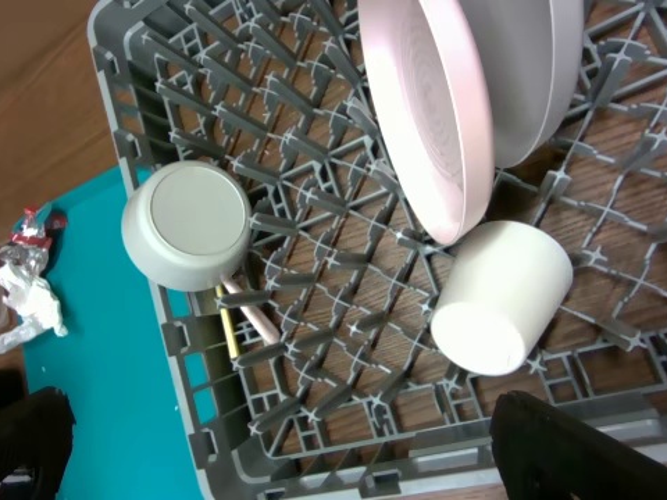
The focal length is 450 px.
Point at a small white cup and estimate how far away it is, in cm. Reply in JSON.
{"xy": [509, 284], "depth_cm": 27.0}
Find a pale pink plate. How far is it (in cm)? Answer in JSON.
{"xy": [418, 47], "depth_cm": 30.2}
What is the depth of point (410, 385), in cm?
38.2
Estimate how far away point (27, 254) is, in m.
0.572
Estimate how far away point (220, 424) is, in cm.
40.2
